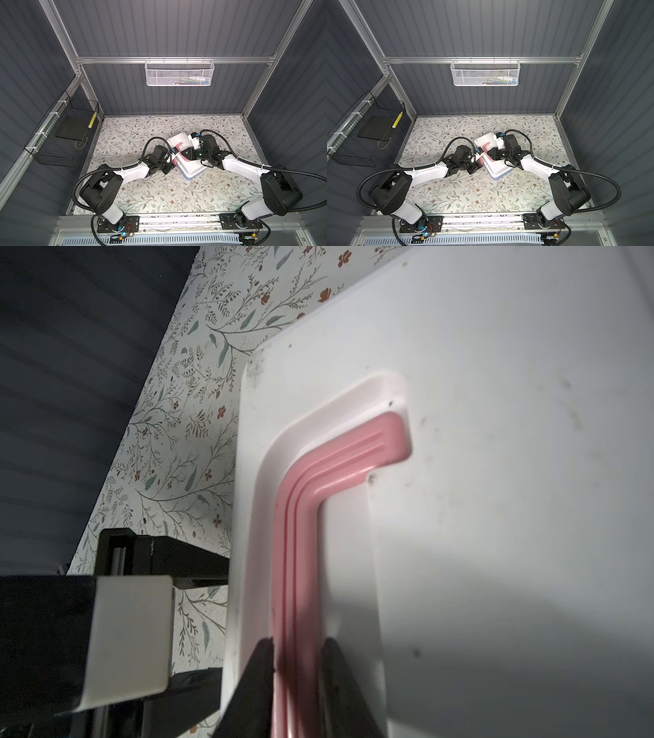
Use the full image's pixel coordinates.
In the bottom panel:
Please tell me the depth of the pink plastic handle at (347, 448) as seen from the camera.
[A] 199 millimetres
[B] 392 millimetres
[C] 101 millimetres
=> C
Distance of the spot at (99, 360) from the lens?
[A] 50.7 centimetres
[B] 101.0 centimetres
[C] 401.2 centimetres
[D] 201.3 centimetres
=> A
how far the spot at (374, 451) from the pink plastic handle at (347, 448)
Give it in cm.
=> 1.0 centimetres
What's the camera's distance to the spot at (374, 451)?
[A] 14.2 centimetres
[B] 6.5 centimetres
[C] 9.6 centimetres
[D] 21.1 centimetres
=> C
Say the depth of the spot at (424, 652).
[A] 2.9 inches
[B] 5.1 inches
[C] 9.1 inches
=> A
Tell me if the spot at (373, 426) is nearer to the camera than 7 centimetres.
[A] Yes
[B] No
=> B
